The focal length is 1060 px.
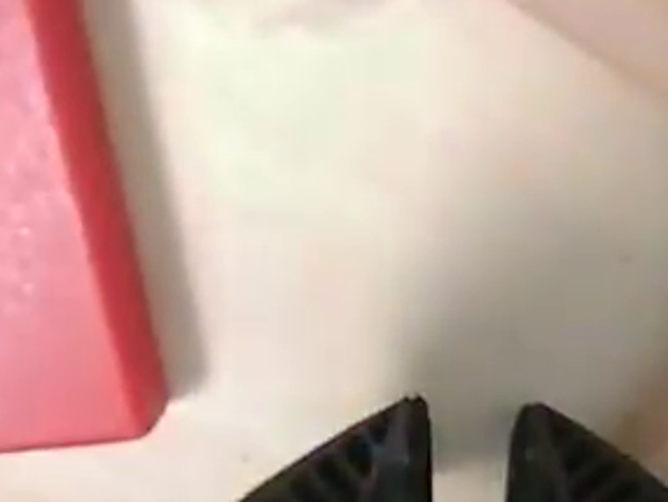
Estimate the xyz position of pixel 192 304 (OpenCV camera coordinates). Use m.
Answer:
(-0.015, 0.006, 0.121)

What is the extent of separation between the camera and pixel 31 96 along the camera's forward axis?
0.110 meters

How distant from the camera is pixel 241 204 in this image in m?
0.116

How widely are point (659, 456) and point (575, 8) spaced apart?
51 millimetres

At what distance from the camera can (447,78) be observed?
0.108m

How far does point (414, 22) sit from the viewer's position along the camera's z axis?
107 millimetres

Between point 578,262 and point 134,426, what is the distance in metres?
0.052

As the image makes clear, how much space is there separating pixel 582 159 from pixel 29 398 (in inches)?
2.58

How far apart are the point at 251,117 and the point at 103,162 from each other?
0.016 metres

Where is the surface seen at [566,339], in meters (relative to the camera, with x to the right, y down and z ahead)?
(0.026, 0.010, 0.116)

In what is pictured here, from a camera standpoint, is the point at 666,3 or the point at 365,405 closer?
the point at 666,3

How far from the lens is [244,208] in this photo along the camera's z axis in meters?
0.116

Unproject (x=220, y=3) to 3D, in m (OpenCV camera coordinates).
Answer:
(-0.011, -0.025, 0.109)

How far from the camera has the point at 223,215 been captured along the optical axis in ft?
0.382

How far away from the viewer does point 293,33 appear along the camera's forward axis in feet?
0.358

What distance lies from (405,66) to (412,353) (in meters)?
0.032

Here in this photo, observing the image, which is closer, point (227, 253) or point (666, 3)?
point (666, 3)

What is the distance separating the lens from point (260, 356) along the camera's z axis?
12.2cm

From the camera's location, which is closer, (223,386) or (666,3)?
(666,3)

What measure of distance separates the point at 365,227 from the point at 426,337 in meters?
0.015

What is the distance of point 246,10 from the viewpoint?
4.30 inches
